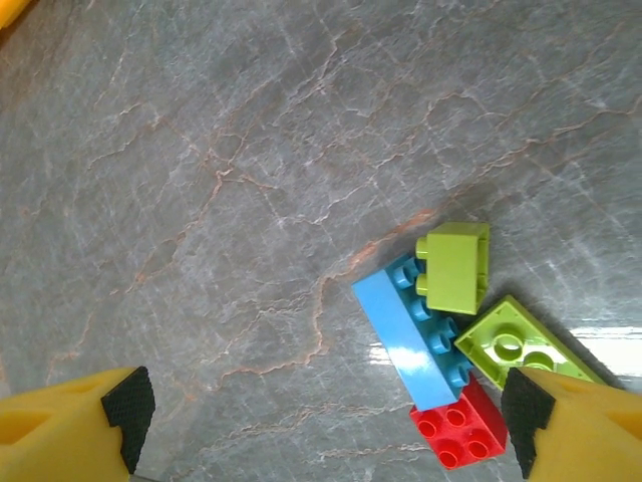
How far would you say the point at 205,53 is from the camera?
23.5cm

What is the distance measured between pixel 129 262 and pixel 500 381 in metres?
0.276

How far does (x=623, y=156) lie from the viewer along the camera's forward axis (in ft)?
0.475

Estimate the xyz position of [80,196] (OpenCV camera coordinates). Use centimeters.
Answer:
(-20.8, -3.5, 33.1)

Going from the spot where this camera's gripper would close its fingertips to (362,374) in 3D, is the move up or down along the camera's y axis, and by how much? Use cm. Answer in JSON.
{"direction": "down", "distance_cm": 4.2}

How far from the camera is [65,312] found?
38.2 cm

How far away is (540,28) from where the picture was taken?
150 millimetres

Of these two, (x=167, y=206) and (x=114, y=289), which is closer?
(x=167, y=206)

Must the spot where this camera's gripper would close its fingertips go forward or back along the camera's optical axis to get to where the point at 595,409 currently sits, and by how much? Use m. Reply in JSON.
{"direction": "back", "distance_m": 0.025}

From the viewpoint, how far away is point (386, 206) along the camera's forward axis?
0.641ft

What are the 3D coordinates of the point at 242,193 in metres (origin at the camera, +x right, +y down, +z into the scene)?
(-0.051, -0.027, 0.241)

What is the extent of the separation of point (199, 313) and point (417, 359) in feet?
0.568

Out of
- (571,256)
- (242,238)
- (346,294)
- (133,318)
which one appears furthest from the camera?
(133,318)

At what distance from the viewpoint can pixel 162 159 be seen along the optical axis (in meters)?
0.271

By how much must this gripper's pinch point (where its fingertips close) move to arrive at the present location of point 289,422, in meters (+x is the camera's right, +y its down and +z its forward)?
(-0.024, 0.086, 0.164)

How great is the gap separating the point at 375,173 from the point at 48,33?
0.303 m

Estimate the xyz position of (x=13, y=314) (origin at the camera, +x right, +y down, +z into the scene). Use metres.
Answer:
(-0.357, 0.088, 0.445)

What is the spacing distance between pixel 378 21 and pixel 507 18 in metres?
0.056

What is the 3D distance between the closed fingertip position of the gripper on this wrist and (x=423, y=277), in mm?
84

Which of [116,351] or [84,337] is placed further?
[84,337]

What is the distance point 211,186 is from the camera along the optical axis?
253 millimetres

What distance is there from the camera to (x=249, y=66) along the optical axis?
0.221 m

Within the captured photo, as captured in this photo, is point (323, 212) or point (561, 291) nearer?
point (561, 291)

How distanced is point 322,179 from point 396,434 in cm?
14.7

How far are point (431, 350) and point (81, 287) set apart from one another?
331 mm

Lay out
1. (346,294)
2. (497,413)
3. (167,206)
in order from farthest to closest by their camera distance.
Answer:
(167,206), (346,294), (497,413)

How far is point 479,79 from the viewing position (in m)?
0.164
